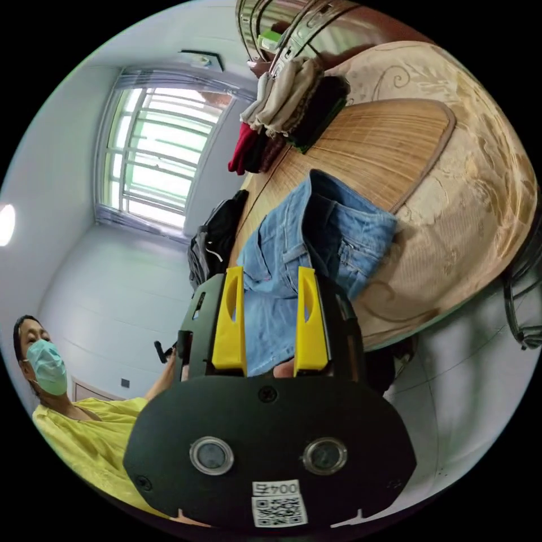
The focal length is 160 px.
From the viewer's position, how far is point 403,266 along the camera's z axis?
142mm

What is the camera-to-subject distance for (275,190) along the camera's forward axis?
1.852 ft

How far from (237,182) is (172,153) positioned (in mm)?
1065

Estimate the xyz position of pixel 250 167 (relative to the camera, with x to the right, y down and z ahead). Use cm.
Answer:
(-12.2, -59.5, 74.4)

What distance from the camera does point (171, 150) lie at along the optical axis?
1.470m

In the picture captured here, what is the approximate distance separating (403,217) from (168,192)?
291.1cm

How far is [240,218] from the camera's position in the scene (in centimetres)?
98.5

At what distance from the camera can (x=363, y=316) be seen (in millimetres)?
190

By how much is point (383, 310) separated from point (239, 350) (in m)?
0.190

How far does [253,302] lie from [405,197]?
41.4 cm

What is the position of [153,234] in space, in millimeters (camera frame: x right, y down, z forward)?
(-2082, -718, 2233)

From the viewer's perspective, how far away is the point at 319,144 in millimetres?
371

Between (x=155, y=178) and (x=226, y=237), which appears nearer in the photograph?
(x=226, y=237)

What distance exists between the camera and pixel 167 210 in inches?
84.26

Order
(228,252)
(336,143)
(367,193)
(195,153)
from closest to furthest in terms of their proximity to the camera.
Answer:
(367,193) < (336,143) < (228,252) < (195,153)

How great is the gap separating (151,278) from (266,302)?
2.313 meters

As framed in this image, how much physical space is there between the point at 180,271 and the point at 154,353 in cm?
126.7

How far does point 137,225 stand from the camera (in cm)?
198.8

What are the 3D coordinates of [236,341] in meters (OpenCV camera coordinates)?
(-0.017, 0.030, 0.068)

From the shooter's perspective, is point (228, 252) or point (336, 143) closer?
point (336, 143)

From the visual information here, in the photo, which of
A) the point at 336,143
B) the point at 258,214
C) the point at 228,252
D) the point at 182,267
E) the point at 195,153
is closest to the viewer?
the point at 336,143

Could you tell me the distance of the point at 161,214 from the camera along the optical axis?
7.236 ft

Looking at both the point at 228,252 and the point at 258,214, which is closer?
the point at 258,214
